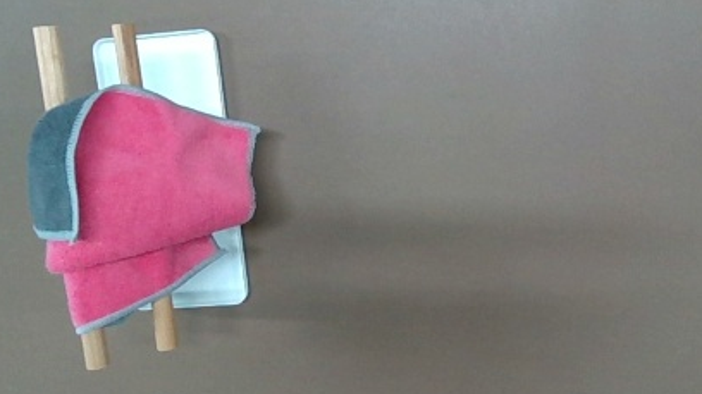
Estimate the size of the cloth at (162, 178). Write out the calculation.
True size ≈ 16.6 cm
Endpoints: (40, 235), (255, 135)
Size in the image = √((255 − 40)² + (235 − 135)²) = 237 px
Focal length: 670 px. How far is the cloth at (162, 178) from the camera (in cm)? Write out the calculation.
Distance from the camera = focal length × true size / size in the image = 670 × 16.6 / 237 = 46.9 cm
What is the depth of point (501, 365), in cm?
58.5
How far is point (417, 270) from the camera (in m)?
0.577
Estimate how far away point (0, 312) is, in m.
0.605
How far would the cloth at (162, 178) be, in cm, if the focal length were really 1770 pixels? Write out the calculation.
Distance from the camera = focal length × true size / size in the image = 1770 × 16.6 / 237 = 124.0 cm
